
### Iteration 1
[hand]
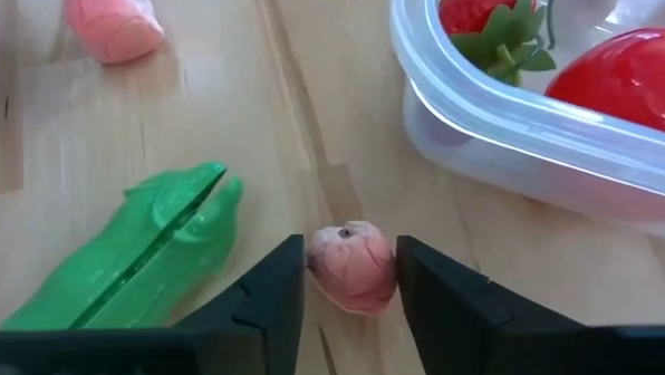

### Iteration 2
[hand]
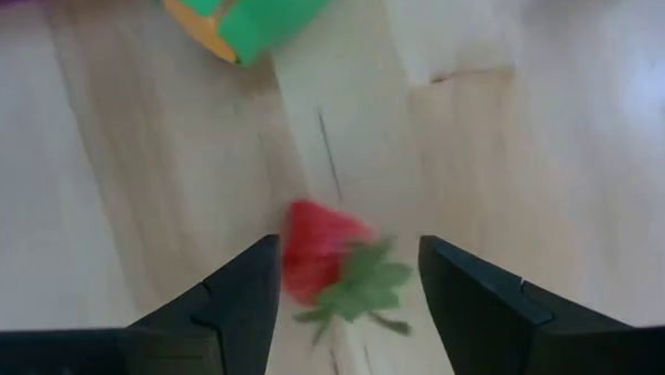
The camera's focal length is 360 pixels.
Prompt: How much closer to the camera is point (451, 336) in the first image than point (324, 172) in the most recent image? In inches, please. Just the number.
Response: 2.5

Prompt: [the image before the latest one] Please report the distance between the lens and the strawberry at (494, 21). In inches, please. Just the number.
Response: 4.6

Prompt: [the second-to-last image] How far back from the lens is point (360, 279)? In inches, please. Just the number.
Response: 3.8

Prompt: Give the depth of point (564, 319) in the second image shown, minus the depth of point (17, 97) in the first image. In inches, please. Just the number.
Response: -2.8

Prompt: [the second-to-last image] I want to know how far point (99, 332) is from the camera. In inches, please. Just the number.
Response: 1.4

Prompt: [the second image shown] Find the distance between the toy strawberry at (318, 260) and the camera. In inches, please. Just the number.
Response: 5.1

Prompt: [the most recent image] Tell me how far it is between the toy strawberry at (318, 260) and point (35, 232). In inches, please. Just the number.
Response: 4.2

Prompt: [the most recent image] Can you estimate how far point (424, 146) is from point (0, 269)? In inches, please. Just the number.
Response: 6.5

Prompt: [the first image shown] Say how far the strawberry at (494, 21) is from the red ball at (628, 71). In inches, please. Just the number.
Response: 1.6

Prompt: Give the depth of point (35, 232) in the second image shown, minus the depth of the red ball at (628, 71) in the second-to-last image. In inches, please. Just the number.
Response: 1.1

